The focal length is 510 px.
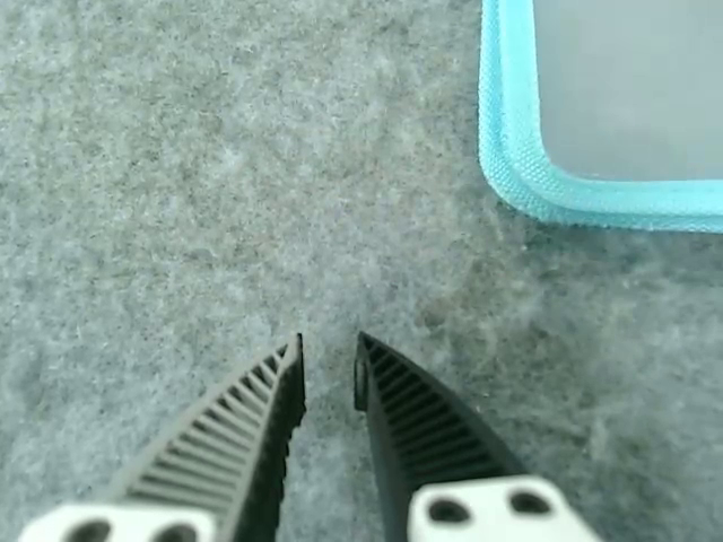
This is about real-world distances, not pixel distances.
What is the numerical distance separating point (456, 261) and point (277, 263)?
2.12 inches

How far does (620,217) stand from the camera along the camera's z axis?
139mm

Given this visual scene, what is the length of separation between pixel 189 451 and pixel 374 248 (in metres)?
0.08

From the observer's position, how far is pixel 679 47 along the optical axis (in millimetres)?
167

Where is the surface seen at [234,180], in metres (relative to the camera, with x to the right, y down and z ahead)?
(-0.040, -0.029, 0.161)

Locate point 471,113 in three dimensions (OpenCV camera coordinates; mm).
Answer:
(36, -51, 164)

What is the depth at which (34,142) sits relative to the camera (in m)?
0.17

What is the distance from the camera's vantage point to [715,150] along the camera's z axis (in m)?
0.15

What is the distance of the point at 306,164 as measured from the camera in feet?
0.53

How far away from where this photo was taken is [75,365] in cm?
15.0

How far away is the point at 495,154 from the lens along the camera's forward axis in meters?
0.15

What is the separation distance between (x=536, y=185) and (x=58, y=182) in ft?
0.48

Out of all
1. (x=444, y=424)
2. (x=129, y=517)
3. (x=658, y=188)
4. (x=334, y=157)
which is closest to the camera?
(x=129, y=517)

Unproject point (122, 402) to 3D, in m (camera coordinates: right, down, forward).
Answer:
(-0.068, 0.037, 0.146)

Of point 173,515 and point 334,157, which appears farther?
point 334,157

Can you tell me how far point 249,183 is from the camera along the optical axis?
6.33 inches

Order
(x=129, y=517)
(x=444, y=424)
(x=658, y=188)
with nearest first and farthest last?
(x=129, y=517) < (x=444, y=424) < (x=658, y=188)

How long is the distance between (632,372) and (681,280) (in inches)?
1.21

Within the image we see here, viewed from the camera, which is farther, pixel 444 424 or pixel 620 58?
pixel 620 58

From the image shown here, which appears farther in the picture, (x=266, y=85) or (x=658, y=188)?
(x=266, y=85)

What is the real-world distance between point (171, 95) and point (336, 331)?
9.7 cm

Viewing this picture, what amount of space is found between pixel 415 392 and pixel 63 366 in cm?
10.7

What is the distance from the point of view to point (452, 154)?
0.16 m
